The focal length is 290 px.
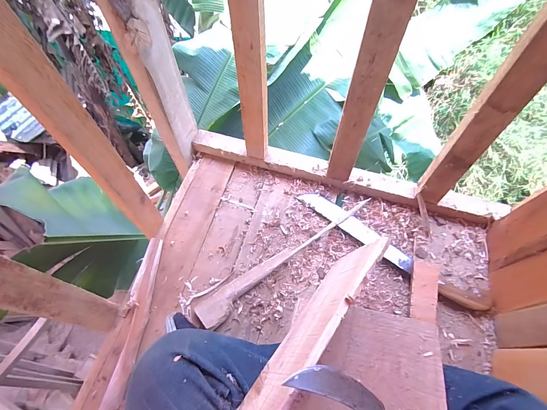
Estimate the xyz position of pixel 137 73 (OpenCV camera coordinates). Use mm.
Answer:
(-238, -231, 512)

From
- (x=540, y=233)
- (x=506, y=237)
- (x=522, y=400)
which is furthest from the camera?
(x=506, y=237)

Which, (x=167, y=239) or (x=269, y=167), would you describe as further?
(x=269, y=167)

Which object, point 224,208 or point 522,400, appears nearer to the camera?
point 522,400

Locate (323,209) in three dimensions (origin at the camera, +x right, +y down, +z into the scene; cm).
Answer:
(11.6, 1.2, 67.2)

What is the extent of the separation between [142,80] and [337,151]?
1.287 feet

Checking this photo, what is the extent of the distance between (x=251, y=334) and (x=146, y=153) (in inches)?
55.32

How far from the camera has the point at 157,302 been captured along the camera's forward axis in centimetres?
59.5

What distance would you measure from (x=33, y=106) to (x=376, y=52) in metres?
0.44

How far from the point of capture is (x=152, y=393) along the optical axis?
1.068 feet

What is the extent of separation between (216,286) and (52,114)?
40.3 cm

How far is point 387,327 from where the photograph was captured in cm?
40.6

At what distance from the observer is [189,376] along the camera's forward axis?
0.34 m

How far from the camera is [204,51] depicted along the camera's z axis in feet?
4.48

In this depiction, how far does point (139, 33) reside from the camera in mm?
465

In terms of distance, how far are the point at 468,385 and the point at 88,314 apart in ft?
1.90

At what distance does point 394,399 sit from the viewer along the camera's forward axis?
35.1 cm

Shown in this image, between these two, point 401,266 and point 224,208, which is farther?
point 224,208

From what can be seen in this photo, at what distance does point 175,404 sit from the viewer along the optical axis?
32.2 centimetres

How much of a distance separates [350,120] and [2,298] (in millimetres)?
559

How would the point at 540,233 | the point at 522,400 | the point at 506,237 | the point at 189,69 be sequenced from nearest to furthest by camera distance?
the point at 522,400 < the point at 540,233 < the point at 506,237 < the point at 189,69

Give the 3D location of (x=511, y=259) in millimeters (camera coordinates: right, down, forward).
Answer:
(438, 101, 536)

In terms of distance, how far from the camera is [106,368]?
537mm
